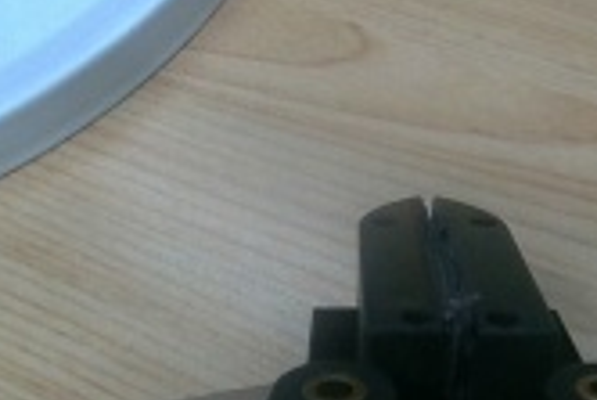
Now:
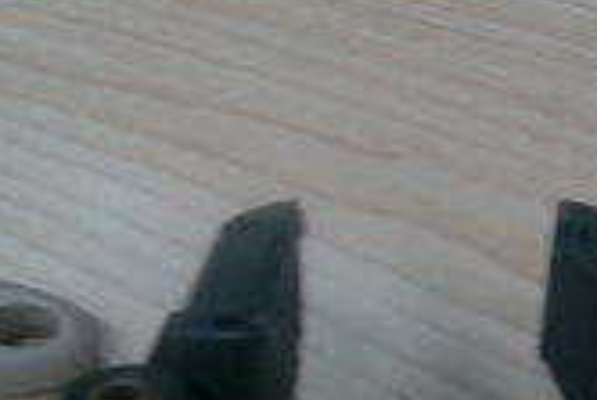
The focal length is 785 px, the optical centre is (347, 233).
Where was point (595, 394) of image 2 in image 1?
on the gripper
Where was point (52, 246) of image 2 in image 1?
out of view
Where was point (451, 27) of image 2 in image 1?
hidden
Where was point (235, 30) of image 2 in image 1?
[141, 346]
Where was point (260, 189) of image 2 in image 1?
out of view
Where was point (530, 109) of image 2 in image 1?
out of view
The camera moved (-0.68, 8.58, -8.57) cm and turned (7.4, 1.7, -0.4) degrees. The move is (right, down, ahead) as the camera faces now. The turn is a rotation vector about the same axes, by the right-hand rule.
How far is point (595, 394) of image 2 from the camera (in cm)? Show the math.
Match in image 1: it moves with the camera, so can't triangulate
Estimated depth ≈ 8.6 cm
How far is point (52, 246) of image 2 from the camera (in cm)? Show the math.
Match in image 1: out of view, so can't triangulate
Estimated depth ≈ 16.4 cm
